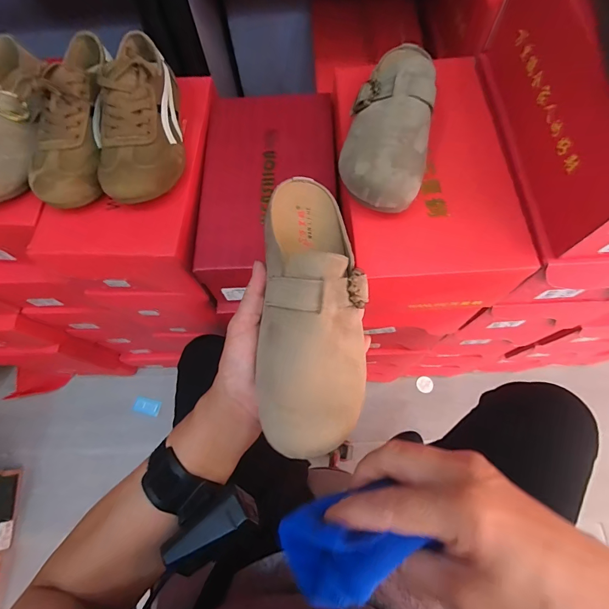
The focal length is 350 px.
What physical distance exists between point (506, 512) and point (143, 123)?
1.615 ft

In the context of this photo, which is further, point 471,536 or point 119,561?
point 119,561

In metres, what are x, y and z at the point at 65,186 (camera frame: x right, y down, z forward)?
(-0.277, -0.136, 0.404)

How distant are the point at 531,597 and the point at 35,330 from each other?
32.78 inches

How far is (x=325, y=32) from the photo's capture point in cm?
58.7

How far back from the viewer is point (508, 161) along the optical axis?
15.64 inches

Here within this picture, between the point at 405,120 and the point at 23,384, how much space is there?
125.6 centimetres

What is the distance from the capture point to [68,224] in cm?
43.2

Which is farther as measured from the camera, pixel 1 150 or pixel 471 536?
pixel 1 150

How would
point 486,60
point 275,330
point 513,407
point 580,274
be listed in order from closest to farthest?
point 275,330
point 580,274
point 486,60
point 513,407

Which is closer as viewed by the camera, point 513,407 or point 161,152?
point 161,152

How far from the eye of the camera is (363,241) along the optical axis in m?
0.37

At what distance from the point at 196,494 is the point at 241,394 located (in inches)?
3.40

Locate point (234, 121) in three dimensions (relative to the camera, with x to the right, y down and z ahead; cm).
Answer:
(-9.9, -26.0, 49.5)

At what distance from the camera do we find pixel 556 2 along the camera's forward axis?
0.34 metres

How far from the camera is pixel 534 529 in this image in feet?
0.60

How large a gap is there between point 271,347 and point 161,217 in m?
0.28

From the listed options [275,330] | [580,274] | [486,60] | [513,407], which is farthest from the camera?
[513,407]

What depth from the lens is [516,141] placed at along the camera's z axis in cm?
40.2

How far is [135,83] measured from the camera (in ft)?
1.34

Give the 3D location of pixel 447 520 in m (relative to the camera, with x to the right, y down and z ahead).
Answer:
(0.075, 0.113, 0.182)

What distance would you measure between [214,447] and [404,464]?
151 mm

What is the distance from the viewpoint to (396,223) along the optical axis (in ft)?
1.23
